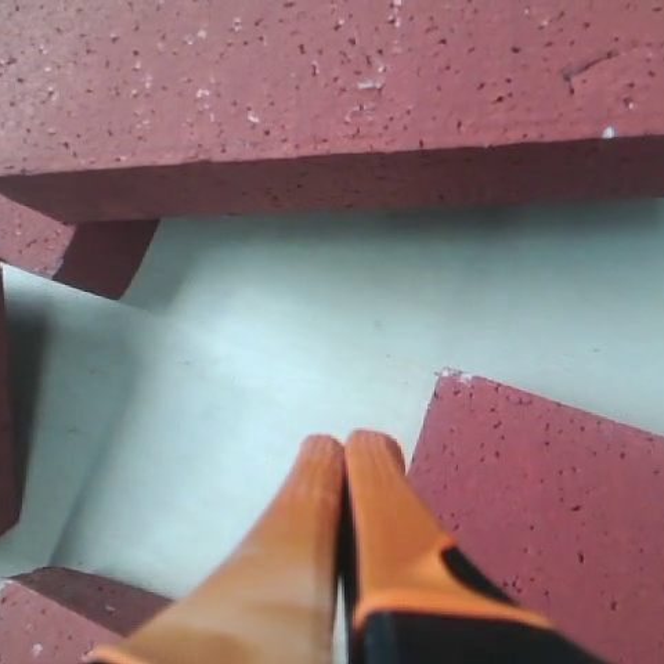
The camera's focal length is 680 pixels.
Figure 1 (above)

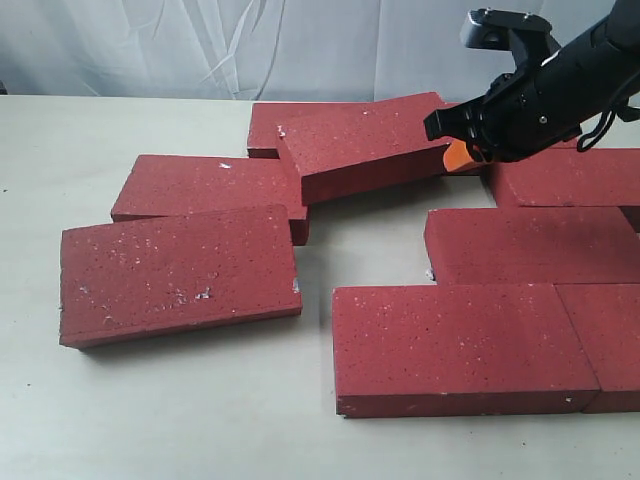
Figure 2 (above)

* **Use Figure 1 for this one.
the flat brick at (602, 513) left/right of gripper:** right
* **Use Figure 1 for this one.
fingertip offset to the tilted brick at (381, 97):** 1.0 cm right / 5.9 cm up / 9.8 cm forward
